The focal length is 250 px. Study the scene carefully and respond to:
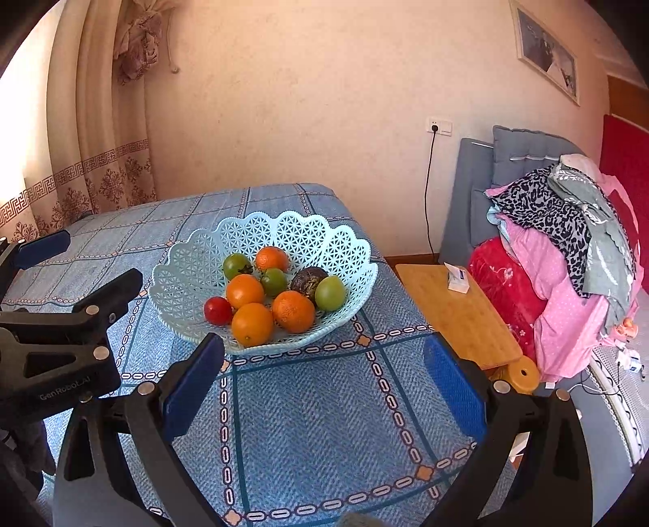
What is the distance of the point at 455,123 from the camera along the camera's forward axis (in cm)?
113.1

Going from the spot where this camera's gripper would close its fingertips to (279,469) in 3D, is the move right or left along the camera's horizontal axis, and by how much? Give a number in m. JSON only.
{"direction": "left", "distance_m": 0.028}

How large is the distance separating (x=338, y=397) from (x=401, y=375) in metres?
0.057

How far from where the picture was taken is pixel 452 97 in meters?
1.038

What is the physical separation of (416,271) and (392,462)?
1.037 m

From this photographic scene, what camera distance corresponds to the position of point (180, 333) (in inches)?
5.83

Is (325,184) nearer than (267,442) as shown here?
No

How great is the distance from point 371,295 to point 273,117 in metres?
1.102

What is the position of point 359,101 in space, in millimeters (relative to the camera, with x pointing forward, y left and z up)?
(1037, -190, 821)

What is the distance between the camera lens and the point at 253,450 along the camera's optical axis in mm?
129

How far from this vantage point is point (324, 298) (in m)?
0.219

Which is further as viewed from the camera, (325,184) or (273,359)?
(325,184)

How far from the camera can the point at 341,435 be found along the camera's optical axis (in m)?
0.143

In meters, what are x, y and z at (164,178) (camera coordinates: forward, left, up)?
(1.083, 0.838, 0.465)

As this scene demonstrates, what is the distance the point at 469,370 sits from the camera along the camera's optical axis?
73 millimetres

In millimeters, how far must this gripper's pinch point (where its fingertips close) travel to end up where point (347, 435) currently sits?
84

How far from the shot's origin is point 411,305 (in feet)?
0.860

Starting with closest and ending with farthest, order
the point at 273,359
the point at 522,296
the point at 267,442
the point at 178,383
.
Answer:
the point at 178,383 < the point at 267,442 < the point at 273,359 < the point at 522,296

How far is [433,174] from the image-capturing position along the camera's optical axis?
1.302m

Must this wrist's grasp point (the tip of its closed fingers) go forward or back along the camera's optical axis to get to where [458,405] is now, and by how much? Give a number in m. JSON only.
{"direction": "back", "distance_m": 0.059}

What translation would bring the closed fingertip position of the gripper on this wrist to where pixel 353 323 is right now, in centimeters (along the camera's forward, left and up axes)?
(10.6, -2.9, -1.9)

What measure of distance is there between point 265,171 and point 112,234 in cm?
89.2

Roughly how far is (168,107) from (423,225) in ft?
5.339

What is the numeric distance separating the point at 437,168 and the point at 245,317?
145.6 cm

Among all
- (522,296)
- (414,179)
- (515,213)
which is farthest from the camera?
(414,179)

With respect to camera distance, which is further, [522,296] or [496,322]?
[522,296]

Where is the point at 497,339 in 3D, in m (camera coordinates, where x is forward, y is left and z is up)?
(0.736, -0.656, -0.274)
